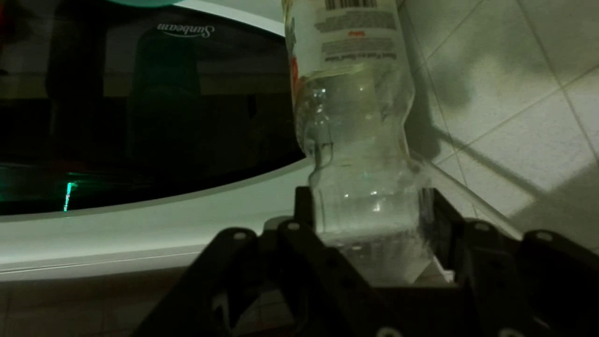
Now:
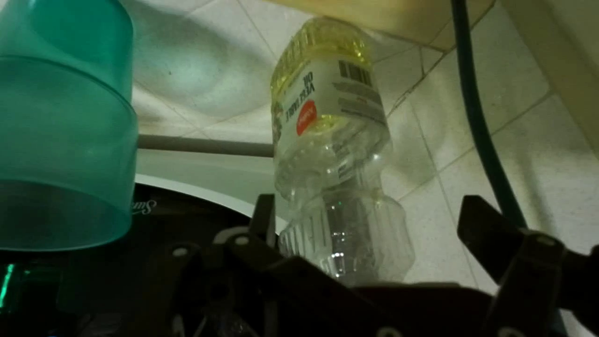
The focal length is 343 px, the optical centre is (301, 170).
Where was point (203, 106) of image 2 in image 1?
out of view
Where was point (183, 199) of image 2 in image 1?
[239, 29]
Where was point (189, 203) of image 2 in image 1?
[245, 33]
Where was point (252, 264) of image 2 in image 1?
on the gripper
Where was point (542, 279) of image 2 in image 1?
on the gripper
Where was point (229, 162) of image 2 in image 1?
out of view
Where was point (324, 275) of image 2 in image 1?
on the gripper
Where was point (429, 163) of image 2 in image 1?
out of view
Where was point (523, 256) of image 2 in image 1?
on the gripper
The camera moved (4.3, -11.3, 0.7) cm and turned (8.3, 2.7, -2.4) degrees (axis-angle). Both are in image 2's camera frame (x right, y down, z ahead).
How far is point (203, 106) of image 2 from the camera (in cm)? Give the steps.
In image 1: out of view, so can't triangulate
Estimated depth ≈ 33.3 cm
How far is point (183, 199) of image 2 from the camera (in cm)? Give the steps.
In image 1: (239, 29)
Lens distortion: small
Corrected for the turn = (239, 29) rotated by (-8.3, -2.7, 2.4) degrees = (230, 81)
Disparity in y = 81 − 199 = -118 px
Pixels from centre = 81 − 170 = -89 px
Depth = (focal length × move down − pixels from centre × move ahead) / disparity = (343 × (-11.3) − (-89) × 0.7) / (-118) = (-3875.9 − (-62.3)) / (-118) = -3813.6 / (-118) = 32.3 cm
